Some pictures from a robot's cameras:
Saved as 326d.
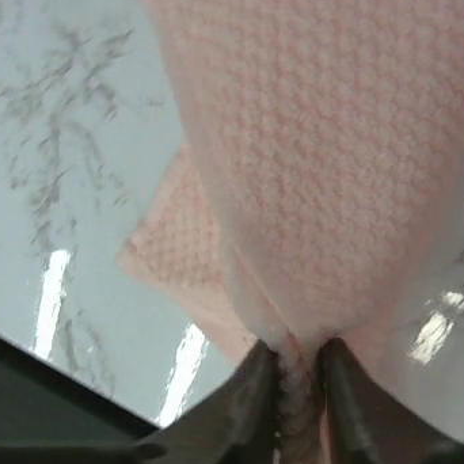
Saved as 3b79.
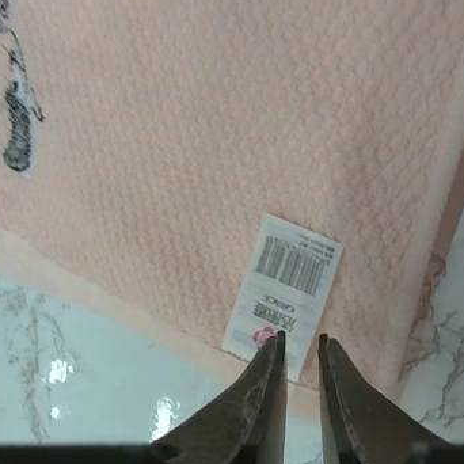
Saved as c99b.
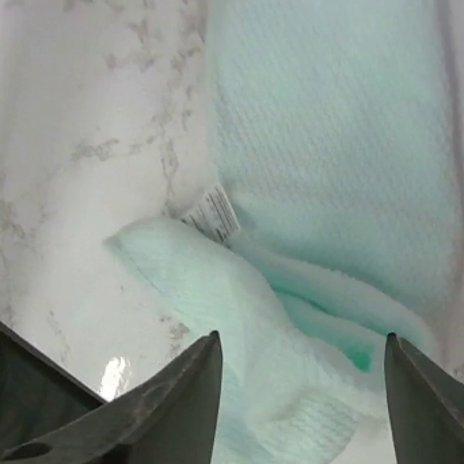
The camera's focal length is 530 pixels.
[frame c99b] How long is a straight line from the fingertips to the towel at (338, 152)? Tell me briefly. About 5.9 inches straight-line.
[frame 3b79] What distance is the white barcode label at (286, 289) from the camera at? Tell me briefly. 7.3 inches.
